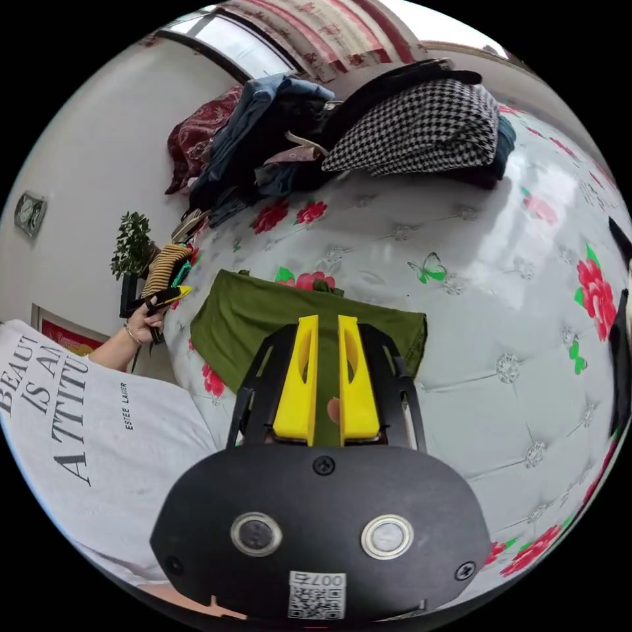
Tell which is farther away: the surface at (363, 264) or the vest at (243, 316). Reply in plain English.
The vest at (243, 316) sits farther back.
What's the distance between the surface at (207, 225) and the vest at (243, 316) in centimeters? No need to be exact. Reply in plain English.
Estimated: 81 cm.
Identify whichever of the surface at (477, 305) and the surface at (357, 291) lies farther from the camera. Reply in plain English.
The surface at (357, 291), I'd say.
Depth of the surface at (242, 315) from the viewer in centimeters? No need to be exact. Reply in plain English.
About 34 cm.
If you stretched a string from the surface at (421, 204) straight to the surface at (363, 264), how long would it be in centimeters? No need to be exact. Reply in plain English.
I'd say 16 cm.
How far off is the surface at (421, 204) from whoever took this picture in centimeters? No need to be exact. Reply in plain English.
About 25 cm.
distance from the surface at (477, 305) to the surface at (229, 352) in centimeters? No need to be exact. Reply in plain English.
Just about 41 cm.
